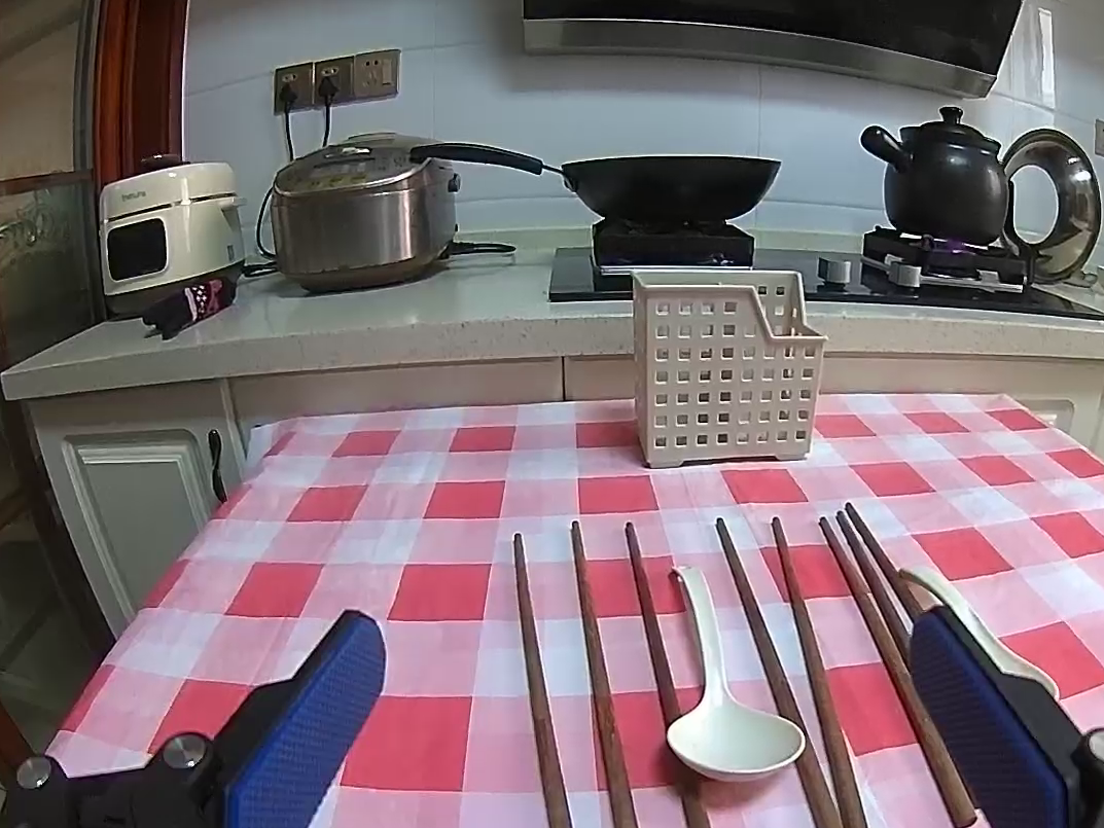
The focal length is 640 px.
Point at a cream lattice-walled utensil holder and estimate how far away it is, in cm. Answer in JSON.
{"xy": [727, 353], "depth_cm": 48.7}
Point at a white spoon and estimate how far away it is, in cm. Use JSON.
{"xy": [733, 743], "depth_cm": 24.7}
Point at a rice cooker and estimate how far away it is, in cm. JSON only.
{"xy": [173, 232], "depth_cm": 71.5}
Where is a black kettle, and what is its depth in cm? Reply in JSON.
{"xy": [945, 181], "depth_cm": 82.6}
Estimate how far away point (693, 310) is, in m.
0.46
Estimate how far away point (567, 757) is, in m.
0.25
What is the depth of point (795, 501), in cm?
46.4
